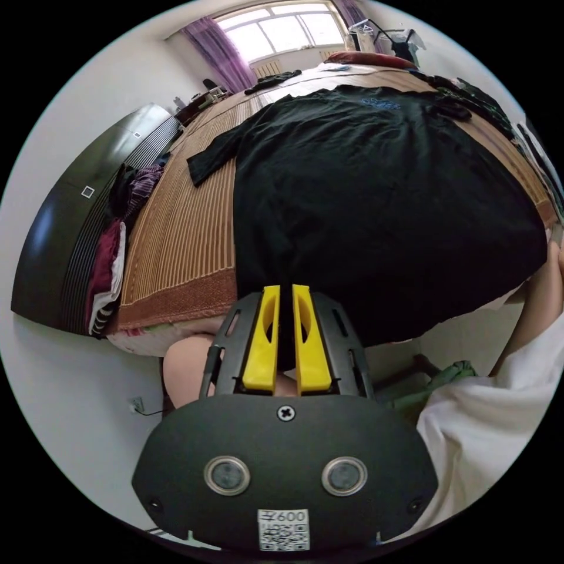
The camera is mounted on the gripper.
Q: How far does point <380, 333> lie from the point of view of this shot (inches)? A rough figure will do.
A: The depth is 8 in.
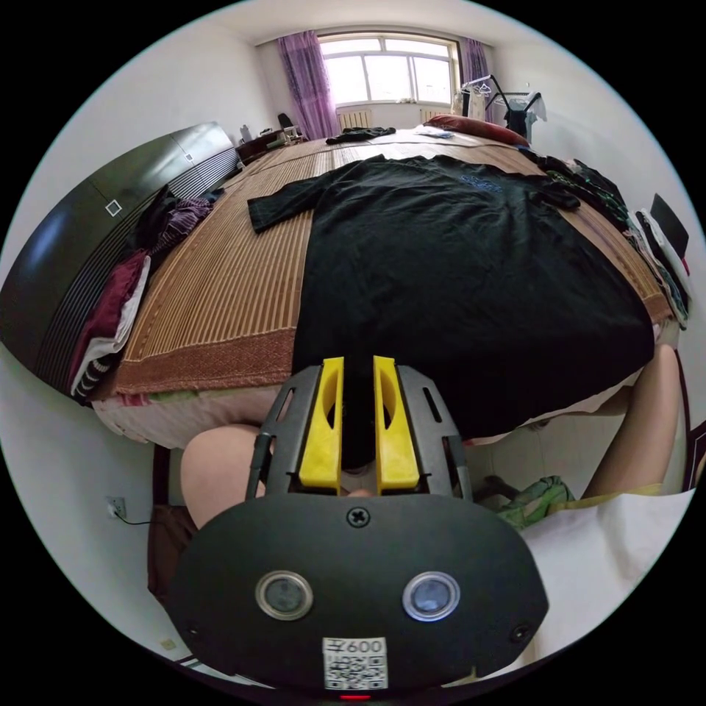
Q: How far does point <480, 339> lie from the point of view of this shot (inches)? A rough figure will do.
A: The depth is 8 in.
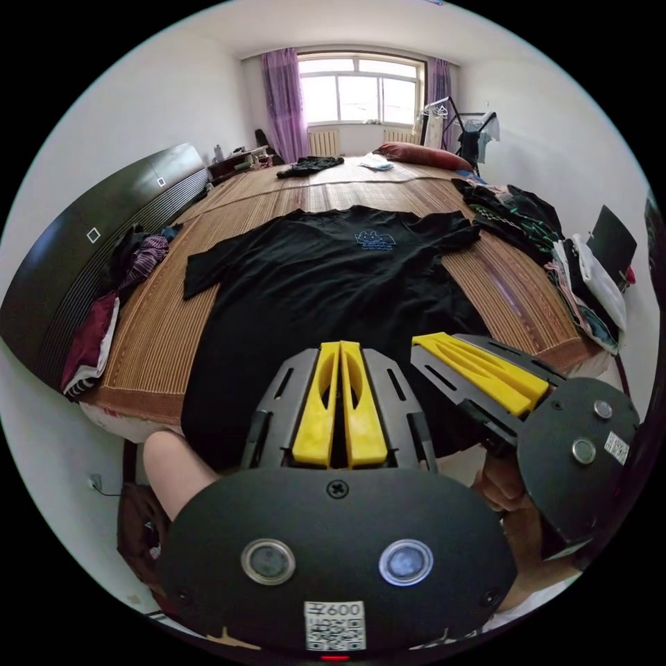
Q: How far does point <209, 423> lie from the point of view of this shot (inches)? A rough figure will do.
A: The depth is 12 in.
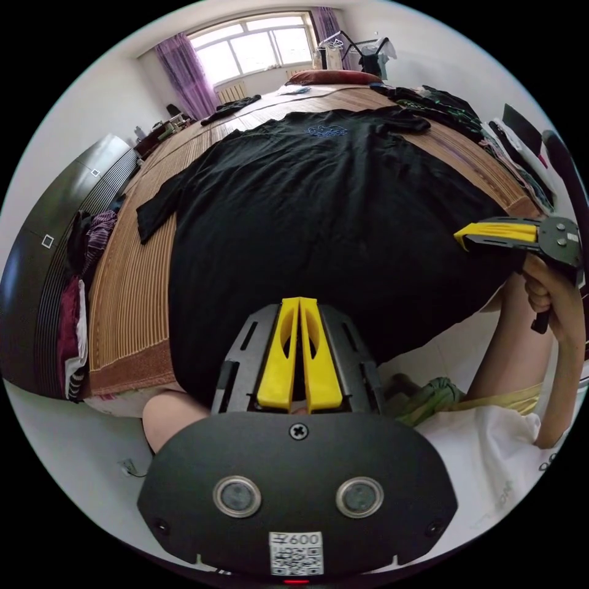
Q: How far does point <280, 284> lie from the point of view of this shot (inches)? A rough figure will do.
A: The depth is 8 in.
